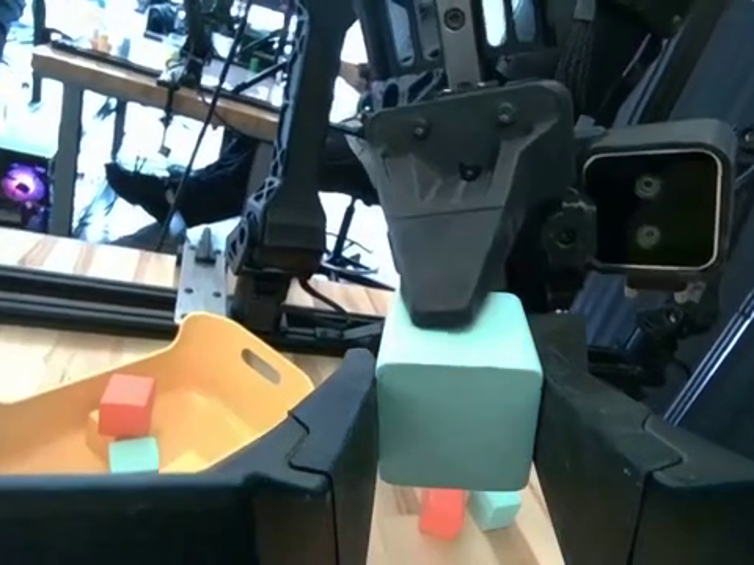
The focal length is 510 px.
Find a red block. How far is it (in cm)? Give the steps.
Location: (131, 391)
Edge pixels: (122, 436), (130, 376)
Apparent size = √((130 - 122)² + (436 - 376)²) = 61 px
Real size ≈ 4.2 cm
Depth = focal length · real size / apparent size = 510 · 4.2 / 61 = 35.1 cm
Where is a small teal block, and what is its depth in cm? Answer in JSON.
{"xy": [134, 454], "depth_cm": 34.4}
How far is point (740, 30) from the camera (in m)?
1.64
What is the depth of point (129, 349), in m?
0.48
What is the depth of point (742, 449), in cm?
177.3
